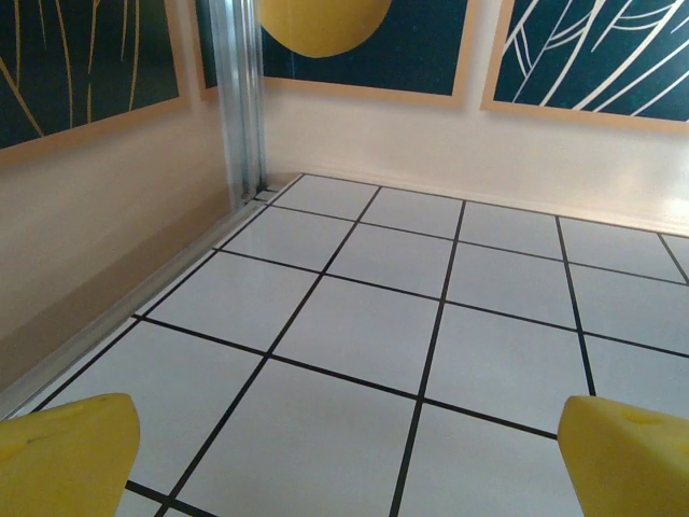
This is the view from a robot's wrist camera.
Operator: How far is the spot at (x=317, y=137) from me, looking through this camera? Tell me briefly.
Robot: The depth is 514 mm.
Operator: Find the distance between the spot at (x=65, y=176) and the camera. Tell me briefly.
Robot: The spot at (x=65, y=176) sits about 316 mm away.
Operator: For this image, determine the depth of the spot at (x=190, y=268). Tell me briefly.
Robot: Roughly 355 mm from the viewpoint.
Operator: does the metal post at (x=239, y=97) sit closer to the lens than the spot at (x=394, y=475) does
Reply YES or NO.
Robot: NO
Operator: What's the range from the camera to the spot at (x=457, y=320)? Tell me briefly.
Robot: About 313 mm from the camera.
